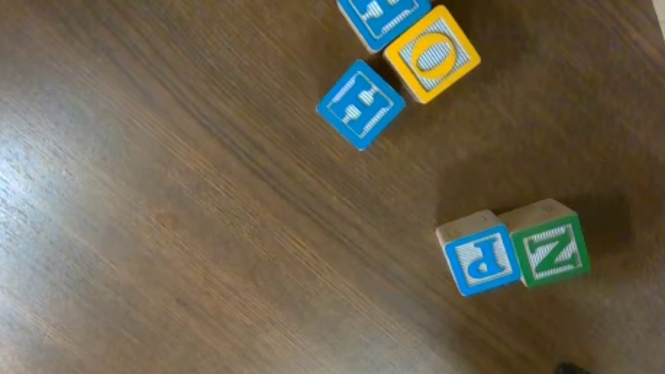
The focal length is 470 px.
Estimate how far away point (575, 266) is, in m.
0.220
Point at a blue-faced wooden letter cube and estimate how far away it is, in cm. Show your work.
Position in the image: (475, 241)
Edges: (467, 218), (492, 287)
Apparent size = sqrt((492 - 467)^2 + (287 - 218)^2) = 73 px
Real size: about 3.7 cm
Depth = focal length * real size / apparent size = 470 * 3.7 / 73 = 23.8 cm
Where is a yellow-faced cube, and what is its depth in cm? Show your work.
Position in the image: (431, 54)
Edges: (411, 27), (453, 83)
Apparent size = sqrt((453 - 411)^2 + (83 - 27)^2) = 70 px
Real size: about 3.0 cm
Depth = focal length * real size / apparent size = 470 * 3.0 / 70 = 20.1 cm
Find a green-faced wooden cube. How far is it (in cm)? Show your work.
Position in the image: (542, 225)
Edges: (534, 203), (559, 279)
Apparent size = sqrt((559 - 534)^2 + (279 - 203)^2) = 80 px
Real size: about 4.0 cm
Depth = focal length * real size / apparent size = 470 * 4.0 / 80 = 23.5 cm
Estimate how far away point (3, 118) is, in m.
0.280
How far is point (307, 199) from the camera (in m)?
0.263
